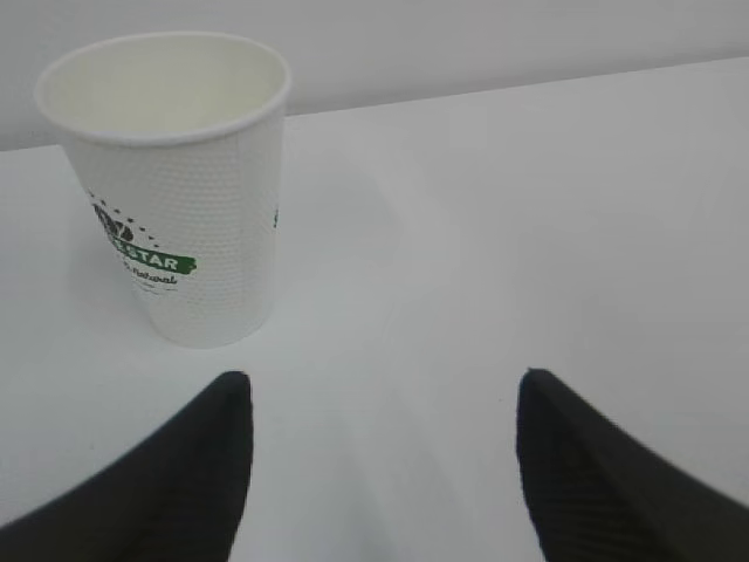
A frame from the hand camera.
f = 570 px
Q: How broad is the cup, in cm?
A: 7.6
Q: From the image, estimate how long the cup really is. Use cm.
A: 11.5
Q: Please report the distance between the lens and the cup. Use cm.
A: 19.3
